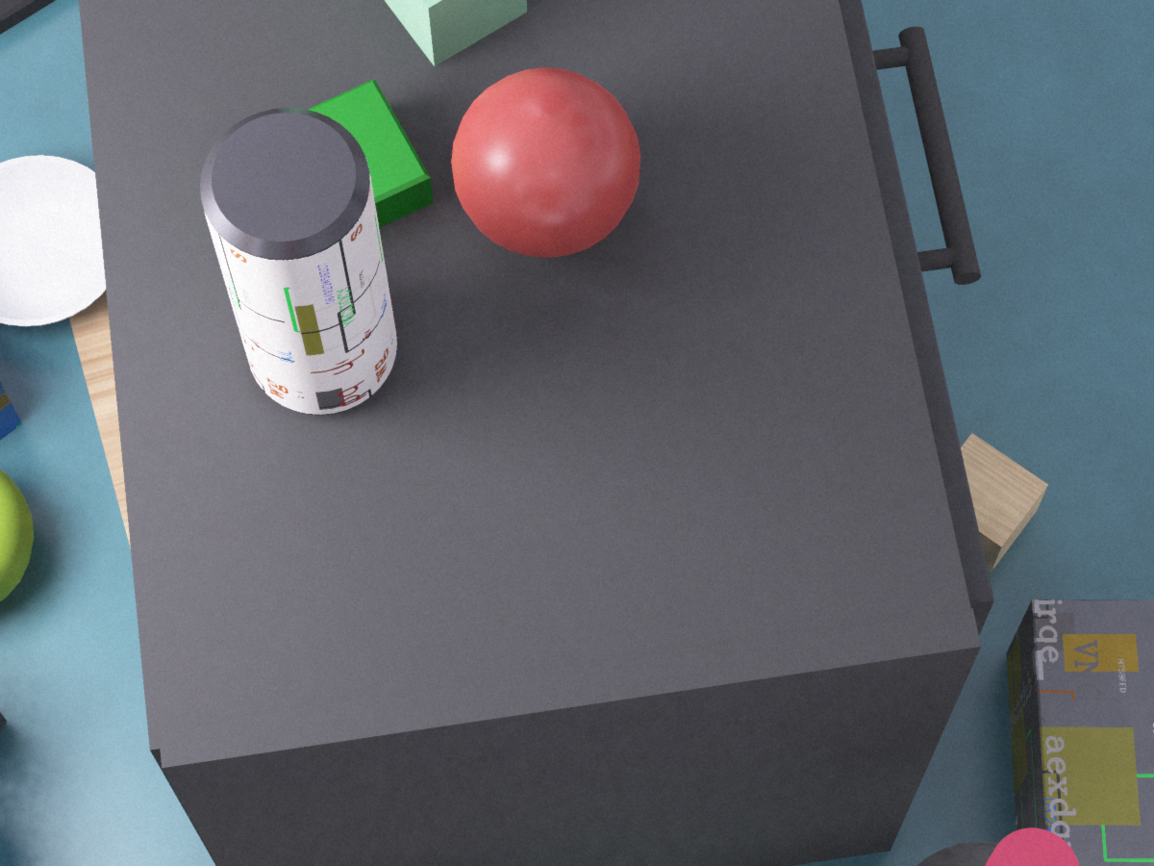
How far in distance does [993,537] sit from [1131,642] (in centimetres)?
9.1

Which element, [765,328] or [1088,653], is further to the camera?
[1088,653]

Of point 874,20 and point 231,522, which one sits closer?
point 231,522

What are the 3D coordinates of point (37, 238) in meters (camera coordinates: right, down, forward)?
(-0.262, -0.095, 1.305)

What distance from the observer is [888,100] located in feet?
4.385

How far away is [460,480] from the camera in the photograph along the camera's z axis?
940 mm

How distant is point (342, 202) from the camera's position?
83.1 cm

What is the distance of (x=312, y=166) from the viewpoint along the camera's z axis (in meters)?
0.836

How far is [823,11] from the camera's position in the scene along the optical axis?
1.010 meters

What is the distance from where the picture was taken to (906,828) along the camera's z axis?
3.930 feet

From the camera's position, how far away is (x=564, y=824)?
1.058 meters

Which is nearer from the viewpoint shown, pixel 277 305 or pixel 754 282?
pixel 277 305

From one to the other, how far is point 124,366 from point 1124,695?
0.454m

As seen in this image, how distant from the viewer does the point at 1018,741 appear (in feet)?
3.907

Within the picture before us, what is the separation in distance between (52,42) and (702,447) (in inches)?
21.60

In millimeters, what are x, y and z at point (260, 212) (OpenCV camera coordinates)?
(-98, -68, 830)

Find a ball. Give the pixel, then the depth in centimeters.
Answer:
[545,163], 91.6 centimeters

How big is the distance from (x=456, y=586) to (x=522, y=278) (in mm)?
119
